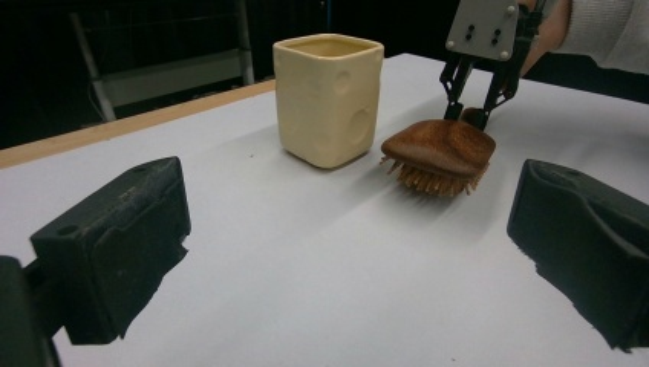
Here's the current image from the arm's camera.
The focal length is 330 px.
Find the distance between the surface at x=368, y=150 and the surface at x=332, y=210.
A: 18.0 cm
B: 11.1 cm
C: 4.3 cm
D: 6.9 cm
B
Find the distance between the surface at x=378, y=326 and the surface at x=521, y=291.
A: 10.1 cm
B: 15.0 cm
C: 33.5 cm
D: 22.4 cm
A
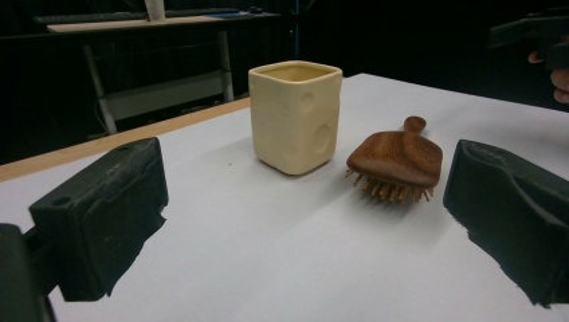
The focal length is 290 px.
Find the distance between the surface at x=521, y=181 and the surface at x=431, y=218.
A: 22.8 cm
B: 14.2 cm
A
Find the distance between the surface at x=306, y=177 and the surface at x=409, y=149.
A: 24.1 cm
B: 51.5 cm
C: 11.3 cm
C
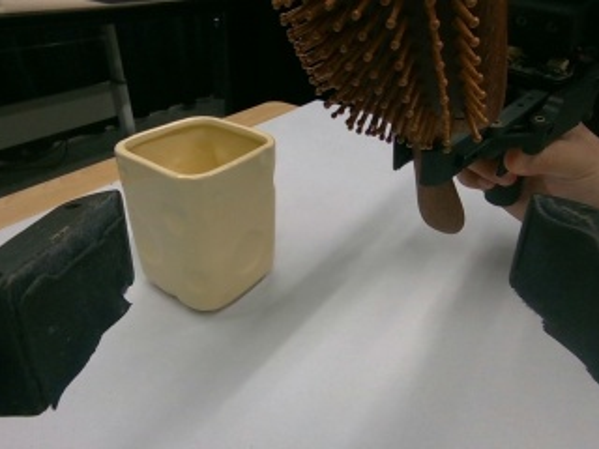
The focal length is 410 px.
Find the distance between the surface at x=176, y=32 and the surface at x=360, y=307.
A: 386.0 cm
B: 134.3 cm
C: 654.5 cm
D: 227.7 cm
D
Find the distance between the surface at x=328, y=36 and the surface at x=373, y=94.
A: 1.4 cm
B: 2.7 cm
B
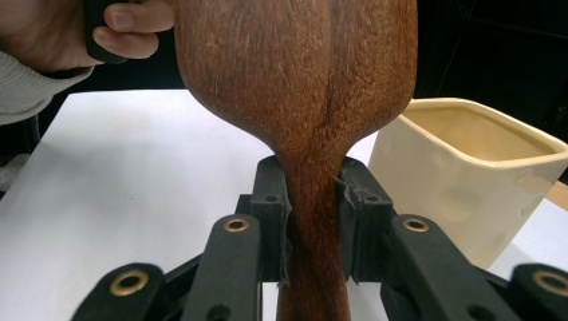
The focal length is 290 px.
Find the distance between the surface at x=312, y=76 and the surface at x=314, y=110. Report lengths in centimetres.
0.9 cm
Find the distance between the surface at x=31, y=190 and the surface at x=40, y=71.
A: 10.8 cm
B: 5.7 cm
A
